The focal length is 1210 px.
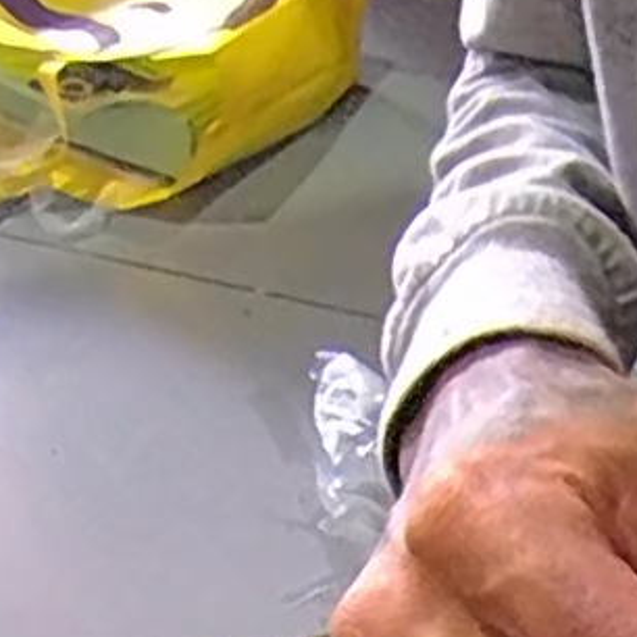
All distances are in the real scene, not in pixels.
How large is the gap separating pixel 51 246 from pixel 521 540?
0.746m

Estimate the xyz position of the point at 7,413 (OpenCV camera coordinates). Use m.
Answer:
(-0.209, 0.063, 0.810)

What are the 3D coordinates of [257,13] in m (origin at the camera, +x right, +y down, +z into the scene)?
(-0.046, -0.229, 0.930)

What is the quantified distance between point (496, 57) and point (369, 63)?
715 mm

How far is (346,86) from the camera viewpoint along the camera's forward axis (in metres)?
1.065

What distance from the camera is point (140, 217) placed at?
3.067 feet

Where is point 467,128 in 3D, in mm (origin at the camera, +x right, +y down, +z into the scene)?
(48, -61, 394)

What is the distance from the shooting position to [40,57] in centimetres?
89.8

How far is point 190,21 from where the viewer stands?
104.4cm

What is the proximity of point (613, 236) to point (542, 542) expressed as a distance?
143 mm

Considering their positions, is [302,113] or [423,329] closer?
[423,329]

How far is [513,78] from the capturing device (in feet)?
1.292

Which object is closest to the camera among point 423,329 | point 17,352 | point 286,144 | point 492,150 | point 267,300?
point 423,329

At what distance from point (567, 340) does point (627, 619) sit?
10.1 centimetres

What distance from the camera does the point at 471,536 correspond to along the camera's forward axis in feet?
0.594

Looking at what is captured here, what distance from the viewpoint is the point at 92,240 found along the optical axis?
909mm

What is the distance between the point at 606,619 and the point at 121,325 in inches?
28.04

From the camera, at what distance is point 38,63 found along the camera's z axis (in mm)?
889

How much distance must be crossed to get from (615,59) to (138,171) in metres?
0.718

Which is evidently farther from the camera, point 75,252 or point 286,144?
point 286,144

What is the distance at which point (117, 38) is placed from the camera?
0.988 metres

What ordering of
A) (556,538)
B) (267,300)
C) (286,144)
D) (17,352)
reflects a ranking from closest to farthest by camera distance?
(556,538) < (17,352) < (267,300) < (286,144)

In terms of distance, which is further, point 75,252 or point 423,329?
point 75,252
